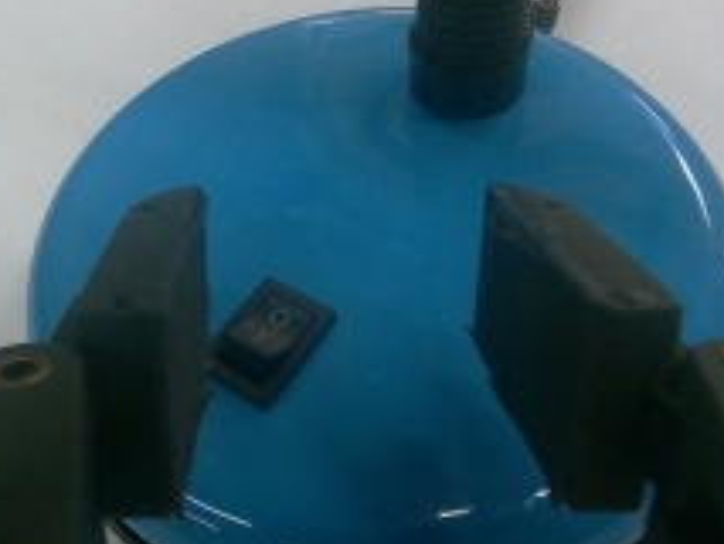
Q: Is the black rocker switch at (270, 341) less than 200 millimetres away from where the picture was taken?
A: Yes.
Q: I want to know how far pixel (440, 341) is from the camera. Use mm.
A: 127
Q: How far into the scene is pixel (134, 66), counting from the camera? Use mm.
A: 208
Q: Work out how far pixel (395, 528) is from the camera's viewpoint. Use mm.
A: 112
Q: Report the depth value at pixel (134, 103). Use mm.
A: 161
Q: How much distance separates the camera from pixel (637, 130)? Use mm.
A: 153
